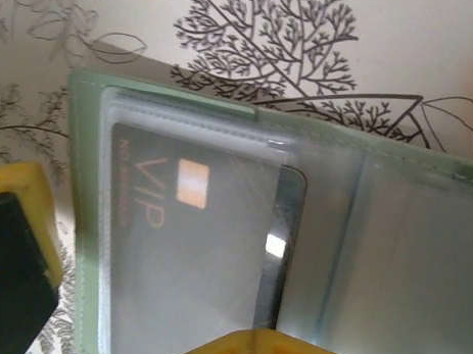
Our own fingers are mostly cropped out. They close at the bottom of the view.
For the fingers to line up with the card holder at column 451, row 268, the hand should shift 0.040 m to the right.
